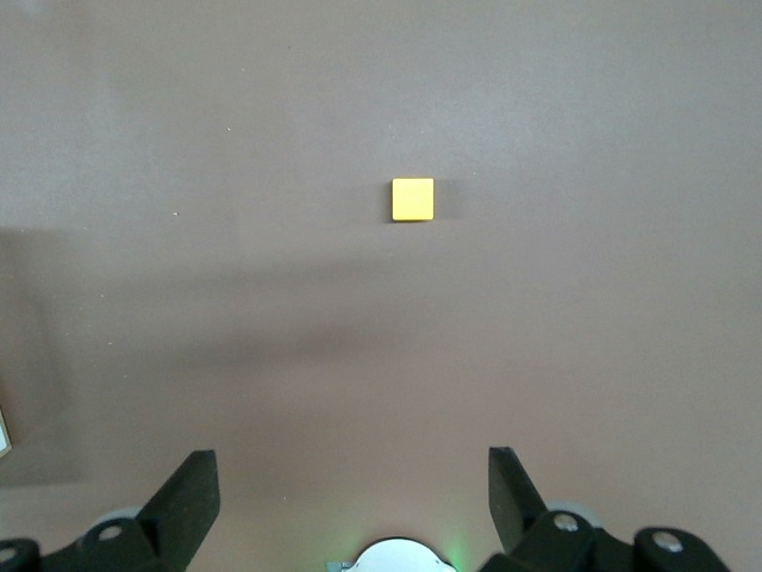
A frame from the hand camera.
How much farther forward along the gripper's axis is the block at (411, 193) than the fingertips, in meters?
0.416 m
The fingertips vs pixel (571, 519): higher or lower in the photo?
higher
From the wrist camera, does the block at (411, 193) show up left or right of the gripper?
right
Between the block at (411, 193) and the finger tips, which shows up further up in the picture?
the block at (411, 193)
